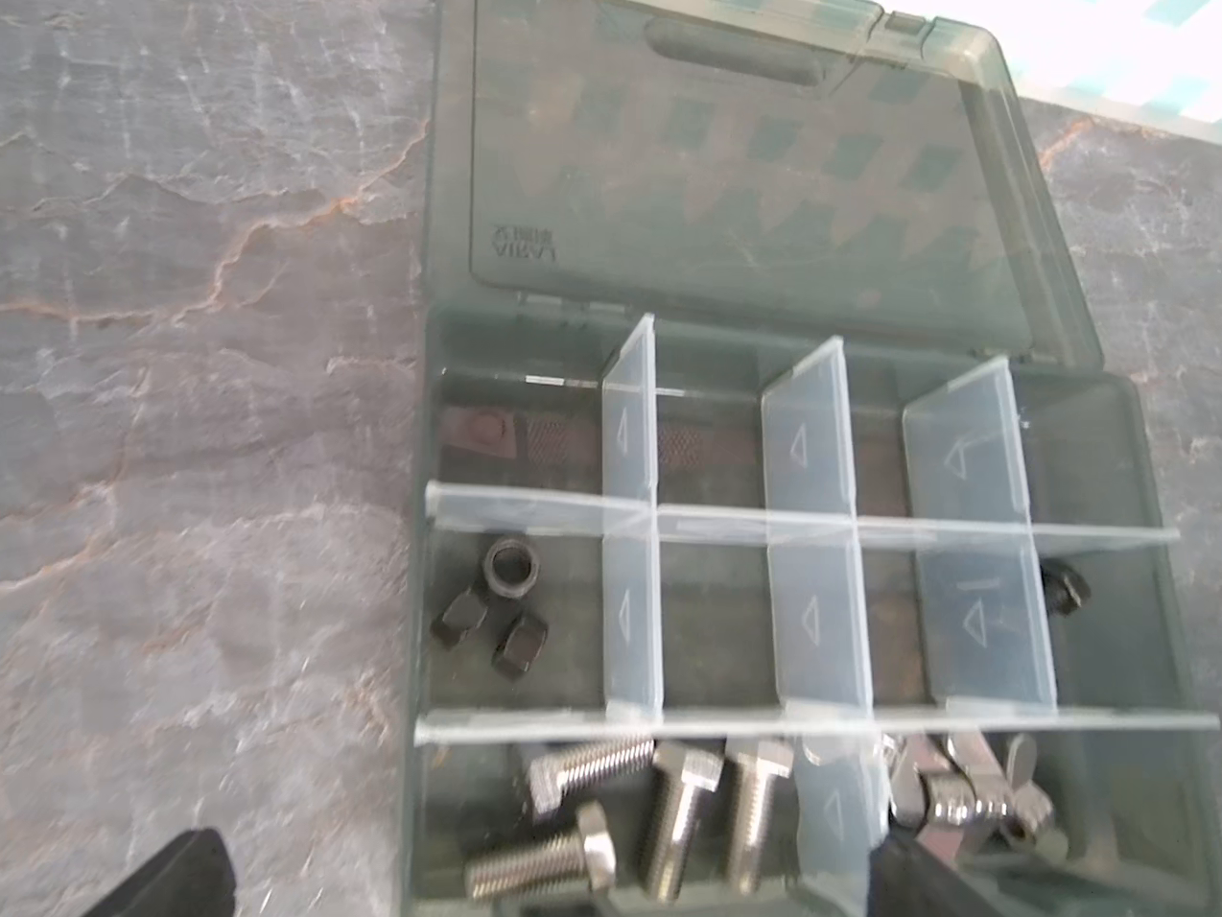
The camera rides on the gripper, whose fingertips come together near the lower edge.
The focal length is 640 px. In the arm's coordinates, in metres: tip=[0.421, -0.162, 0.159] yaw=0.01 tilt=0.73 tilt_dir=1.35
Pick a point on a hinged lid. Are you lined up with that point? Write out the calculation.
Hinged lid: pixel (723, 144)
Spot straight below the gripper: (451, 759)
Offset right in the image ≈ 0.122 m
Offset up in the image ≈ 0.261 m
Image right, in the arm's axes = (cos(yaw), sin(yaw)) = (cos(0.01), sin(0.01)) = (1.000, 0.010)
Image up, in the arm's axes = (-sin(yaw), cos(yaw)) = (-0.010, 1.000)
Move = offset right × image right + offset up × image up = 0.122 × (1.000, 0.010) + 0.261 × (-0.010, 1.000) = (0.119, 0.262) m
Target = tip + move = (0.421, -0.162) + (0.119, 0.262) = (0.540, 0.100) m
Distance to move = √(0.119² + 0.262²) = 0.288 m
Lined up (within 0.02 m)? 0.288 ≥ 0.02, so no
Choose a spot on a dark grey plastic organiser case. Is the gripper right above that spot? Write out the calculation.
Dark grey plastic organiser case: pixel (762, 340)
Spot straight below the gripper: (451, 759)
Offset right in the image ≈ 0.105 m
Offset up in the image ≈ 0.140 m
Image right, in the arm's axes = (cos(yaw), sin(yaw)) = (cos(0.01), sin(0.01)) = (1.000, 0.010)
Image up, in the arm's axes = (-sin(yaw), cos(yaw)) = (-0.010, 1.000)
Move = offset right × image right + offset up × image up = 0.105 × (1.000, 0.010) + 0.140 × (-0.010, 1.000) = (0.104, 0.141) m
Target = tip + move = (0.421, -0.162) + (0.104, 0.141) = (0.525, -0.021) m
Distance to move = √(0.104² + 0.141²) = 0.175 m
Lined up (within 0.02 m)? 0.175 ≥ 0.02, so no
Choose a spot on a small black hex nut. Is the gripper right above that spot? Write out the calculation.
Small black hex nut: pixel (519, 647)
Spot straight below the gripper: (451, 759)
Offset right in the image ≈ 0.020 m
Offset up in the image ≈ 0.036 m
Image right, in the arm's axes = (cos(yaw), sin(yaw)) = (cos(0.01), sin(0.01)) = (1.000, 0.010)
Image up, in the arm's axes = (-sin(yaw), cos(yaw)) = (-0.010, 1.000)
Move = offset right × image right + offset up × image up = 0.020 × (1.000, 0.010) + 0.036 × (-0.010, 1.000) = (0.020, 0.036) m
Target = tip + move = (0.421, -0.162) + (0.020, 0.036) = (0.441, -0.126) m
Distance to move = √(0.020² + 0.036²) = 0.041 m
Lined up (within 0.02 m)? 0.041 ≥ 0.02, so no
